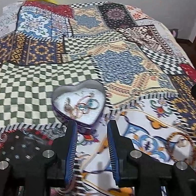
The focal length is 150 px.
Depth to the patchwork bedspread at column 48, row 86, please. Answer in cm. Depth: 31.0cm.
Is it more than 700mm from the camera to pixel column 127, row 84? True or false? False
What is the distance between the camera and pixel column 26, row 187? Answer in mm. Maybe 55mm.
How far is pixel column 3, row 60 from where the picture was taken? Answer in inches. About 14.4in.
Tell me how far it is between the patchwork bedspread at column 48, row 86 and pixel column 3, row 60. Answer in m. Somewhere around 0.193m.
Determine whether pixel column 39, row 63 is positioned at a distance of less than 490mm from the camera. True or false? True
